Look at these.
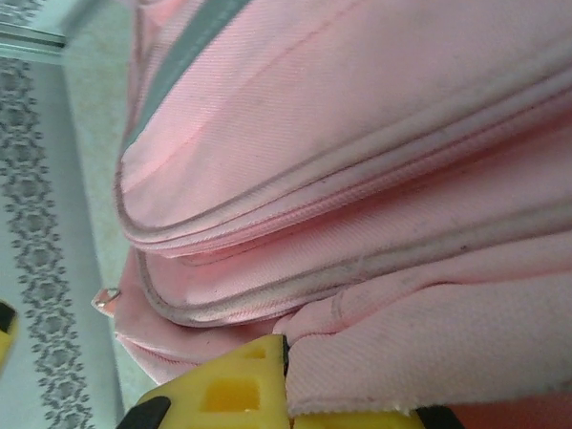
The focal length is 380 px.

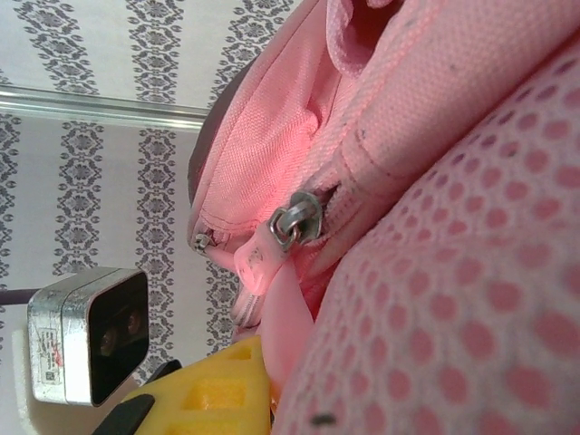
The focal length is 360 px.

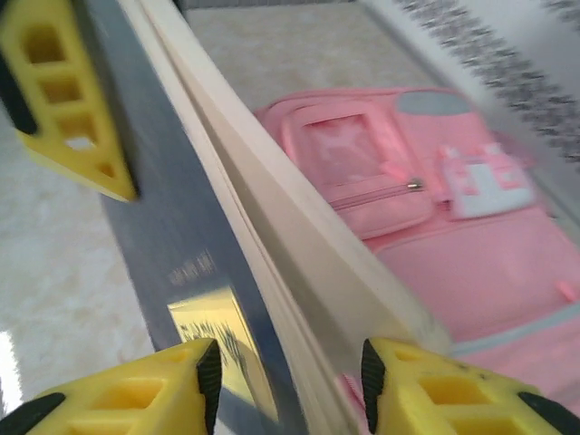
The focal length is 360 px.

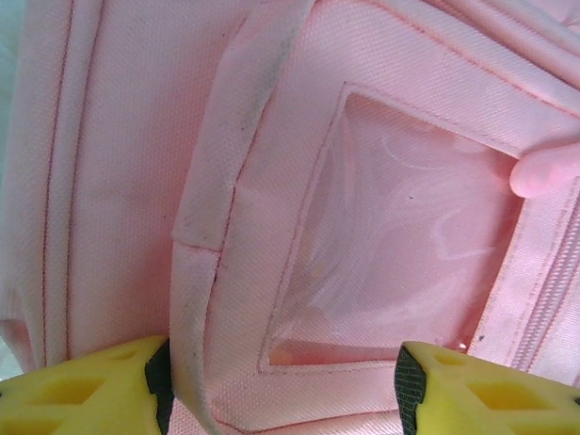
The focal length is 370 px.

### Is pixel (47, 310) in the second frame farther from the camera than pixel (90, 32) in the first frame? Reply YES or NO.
NO.

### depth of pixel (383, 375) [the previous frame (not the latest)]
Approx. 7.4 centimetres.

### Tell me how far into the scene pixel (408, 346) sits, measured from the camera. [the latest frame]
Approx. 8.8 centimetres.

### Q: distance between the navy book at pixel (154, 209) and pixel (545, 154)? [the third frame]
Approx. 65.6 centimetres.

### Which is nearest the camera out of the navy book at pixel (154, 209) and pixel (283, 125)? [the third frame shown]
The navy book at pixel (154, 209).

